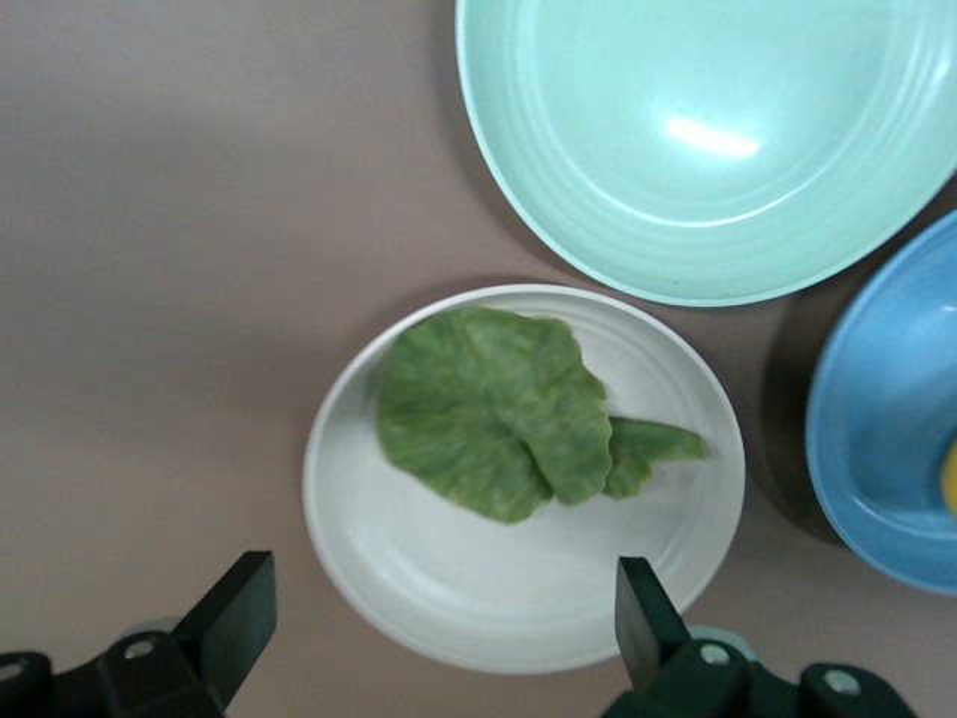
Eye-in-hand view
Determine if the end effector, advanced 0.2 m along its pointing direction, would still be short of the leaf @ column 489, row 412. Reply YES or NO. NO
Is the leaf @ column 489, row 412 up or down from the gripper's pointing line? up
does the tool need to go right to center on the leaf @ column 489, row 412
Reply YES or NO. YES
